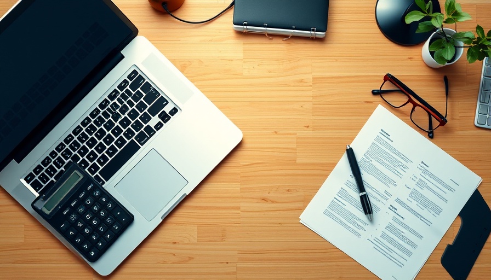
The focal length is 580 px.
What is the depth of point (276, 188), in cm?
98.6
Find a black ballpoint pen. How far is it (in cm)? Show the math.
Location: (359, 183)
Opposite edges: (347, 145), (371, 220)
Size in the image = sqrt((371 - 347)^2 + (220 - 145)^2) = 79 px
Real size: about 13.2 cm
Distance from the camera = focal length * real size / size in the image = 580 * 13.2 / 79 = 96.9 cm
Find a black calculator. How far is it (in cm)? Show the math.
Location: (83, 213)
Opposite edges: (53, 184), (114, 241)
Size in the image = sqrt((114 - 53)^2 + (241 - 184)^2) = 83 px
Real size: about 13.6 cm
Distance from the camera = focal length * real size / size in the image = 580 * 13.6 / 83 = 95.0 cm
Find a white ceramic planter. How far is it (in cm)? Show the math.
Location: (430, 58)
Opposite edges: (423, 57), (461, 41)
Size in the image = sqrt((461 - 423)^2 + (57 - 41)^2) = 41 px
Real size: about 7.0 cm
Distance from the camera = focal length * real size / size in the image = 580 * 7.0 / 41 = 99.0 cm
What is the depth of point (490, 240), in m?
0.984
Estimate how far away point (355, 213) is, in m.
0.977
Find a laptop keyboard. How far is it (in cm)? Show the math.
Location: (108, 131)
Opposite edges: (32, 188), (161, 93)
Size in the image = sqrt((161 - 32)^2 + (188 - 93)^2) = 160 px
Real size: about 26.6 cm
Distance from the camera = focal length * real size / size in the image = 580 * 26.6 / 160 = 96.4 cm
